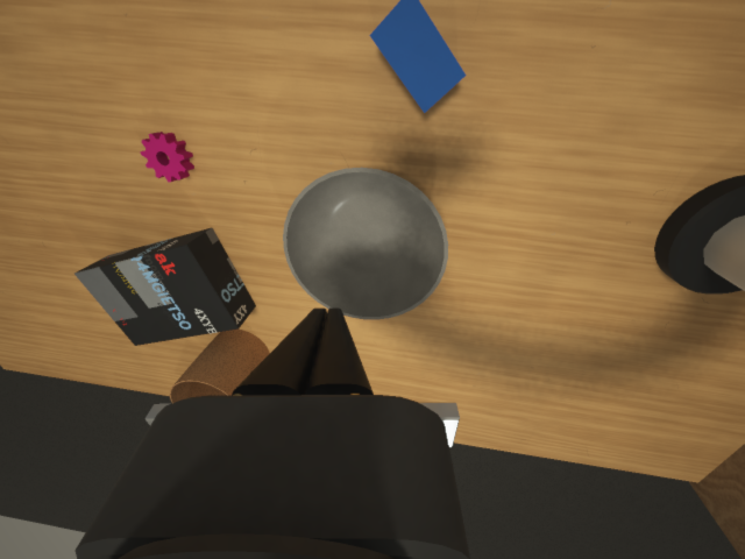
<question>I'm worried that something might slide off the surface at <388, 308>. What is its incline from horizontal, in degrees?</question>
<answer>71</answer>
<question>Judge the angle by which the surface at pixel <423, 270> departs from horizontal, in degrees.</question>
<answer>57</answer>
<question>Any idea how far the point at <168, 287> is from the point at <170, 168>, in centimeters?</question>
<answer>11</answer>
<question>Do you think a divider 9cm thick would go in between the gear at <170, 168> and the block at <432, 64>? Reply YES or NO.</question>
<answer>YES.</answer>
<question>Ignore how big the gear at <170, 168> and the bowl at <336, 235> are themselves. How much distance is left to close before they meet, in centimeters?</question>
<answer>10</answer>
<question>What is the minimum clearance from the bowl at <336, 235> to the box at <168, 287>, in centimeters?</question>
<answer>8</answer>
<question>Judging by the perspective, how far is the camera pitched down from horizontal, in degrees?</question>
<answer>58</answer>
